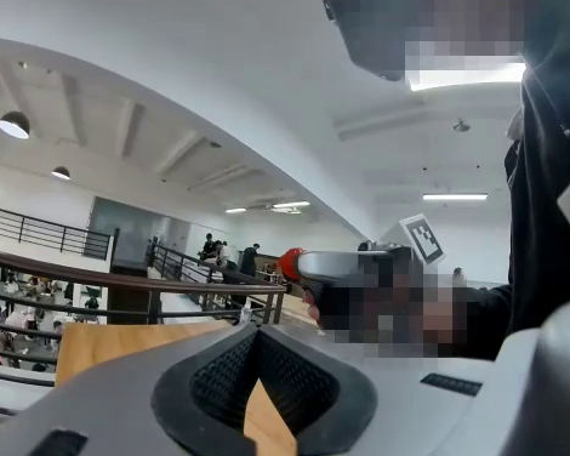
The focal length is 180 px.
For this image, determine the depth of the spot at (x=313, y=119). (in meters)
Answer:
Looks like 2.288 m.
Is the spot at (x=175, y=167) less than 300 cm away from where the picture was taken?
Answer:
No
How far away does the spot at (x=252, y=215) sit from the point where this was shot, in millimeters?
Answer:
The camera is 7036 mm from the spot at (x=252, y=215).
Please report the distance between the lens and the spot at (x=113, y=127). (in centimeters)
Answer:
The camera is 294.4 cm from the spot at (x=113, y=127).
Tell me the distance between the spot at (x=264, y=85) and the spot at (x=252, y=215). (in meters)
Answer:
5.599 m or so.
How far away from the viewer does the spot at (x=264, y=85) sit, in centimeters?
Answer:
Close to 162.6 cm.
